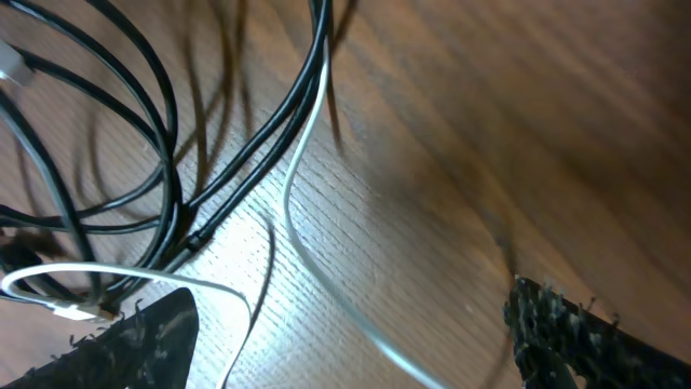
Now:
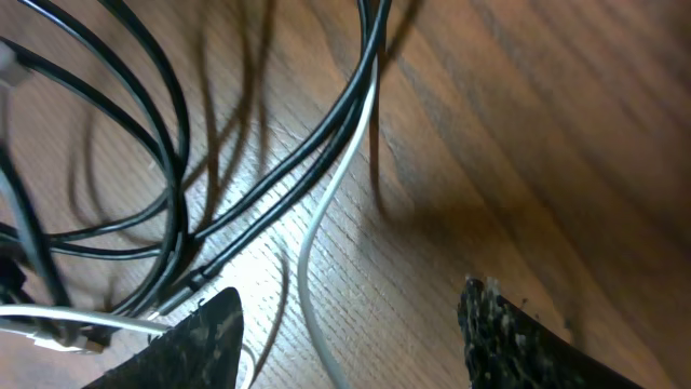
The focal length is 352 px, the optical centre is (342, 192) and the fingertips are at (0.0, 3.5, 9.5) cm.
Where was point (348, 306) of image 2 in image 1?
[322, 250]
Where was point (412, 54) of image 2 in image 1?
[356, 34]
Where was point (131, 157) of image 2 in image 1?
[126, 143]
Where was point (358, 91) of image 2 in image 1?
[314, 68]
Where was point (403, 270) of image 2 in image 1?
[365, 213]
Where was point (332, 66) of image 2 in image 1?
[291, 49]
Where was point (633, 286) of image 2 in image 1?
[543, 205]
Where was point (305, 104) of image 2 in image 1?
[273, 83]
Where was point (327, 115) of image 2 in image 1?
[290, 90]
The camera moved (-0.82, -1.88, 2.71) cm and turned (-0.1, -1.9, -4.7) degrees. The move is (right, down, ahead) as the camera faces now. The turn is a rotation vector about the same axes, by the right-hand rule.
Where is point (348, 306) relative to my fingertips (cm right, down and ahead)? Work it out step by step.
Same point in image 1: (322, 250)
Lens distortion: small
Without the rotation = (322, 250) rotated by (0.1, 1.9, 4.7) degrees = (329, 248)
Disparity in y = 248 − 306 = -58 px
Pixels from centre = 248 − 192 = 56 px
Depth = (focal length × move down − pixels from centre × move ahead) ÷ disparity = (352 × (-1.88) − 56 × 2.71) ÷ (-58) = (-661.76 − 151.76) ÷ (-58) = -813.52 ÷ (-58) = 14.0 cm
Right of the camera = (x − centre x) × depth ÷ focal length = (348 − 342) × 14.0 ÷ 352 = 0.2 cm
Down from the camera = (y − centre y) × depth ÷ focal length = (306 − 192) × 14.0 ÷ 352 = 4.5 cm
From the fingertips = (right, down, depth) − fingertips = (0.2, 4.5, 14.0) − (0.0, 3.5, 9.5) = (0.2, 1.0, 4.5) cm
Between the fingers? no
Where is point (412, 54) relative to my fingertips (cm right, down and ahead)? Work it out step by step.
Same point in image 1: (356, 34)
Lens distortion: small
Without the rotation = (356, 34) rotated by (0.1, 1.9, 4.7) degrees = (381, 35)
Disparity in x = 381 − 412 = -31 px
Pixels from centre = 381 − 342 = 39 px
Depth = (focal length × move right − pixels from centre × move ahead) ÷ disparity = (352 × (-0.82) − 39 × 2.71) ÷ (-31) = (-288.64 − 105.69) ÷ (-31) = -394.33 ÷ (-31) = 12.7 cm
Right of the camera = (x − centre x) × depth ÷ focal length = (412 − 342) × 12.7 ÷ 352 = 2.5 cm
Down from the camera = (y − centre y) × depth ÷ focal length = (54 − 192) × 12.7 ÷ 352 = -5.0 cm
From the fingertips = (right, down, depth) − fingertips = (2.5, -5.0, 12.7) − (0.0, 3.5, 9.5) = (2.5, -8.5, 3.2) cm
Between the fingers? no
